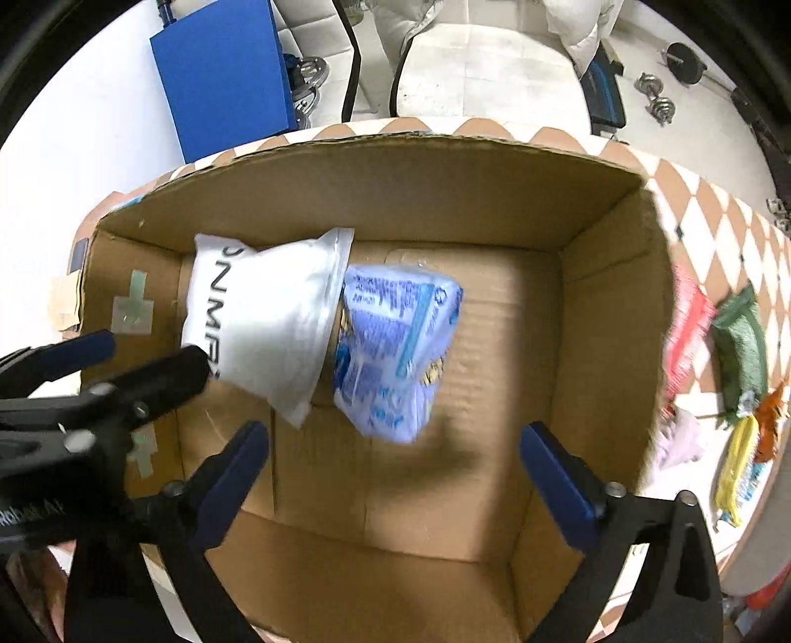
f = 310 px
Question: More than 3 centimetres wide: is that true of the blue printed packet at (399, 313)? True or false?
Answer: true

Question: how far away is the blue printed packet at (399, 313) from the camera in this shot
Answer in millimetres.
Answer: About 163 millimetres.

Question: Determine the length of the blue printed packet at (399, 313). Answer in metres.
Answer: That's around 0.097 metres.

